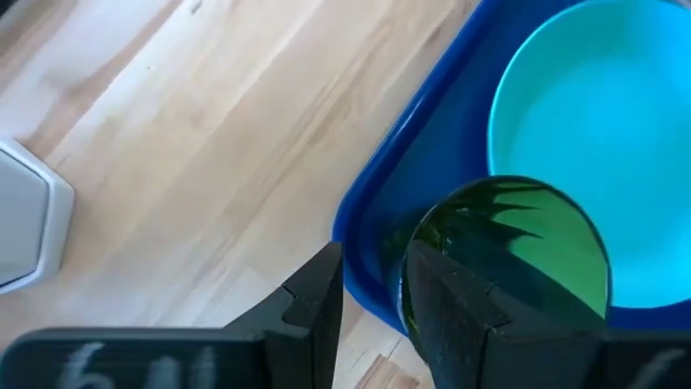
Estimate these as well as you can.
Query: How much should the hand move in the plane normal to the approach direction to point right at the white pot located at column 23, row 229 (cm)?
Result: The gripper should go 22.6 centimetres to the left and 4.3 centimetres down.
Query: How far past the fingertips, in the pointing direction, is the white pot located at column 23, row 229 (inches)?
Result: 4.4 inches from the fingertips.
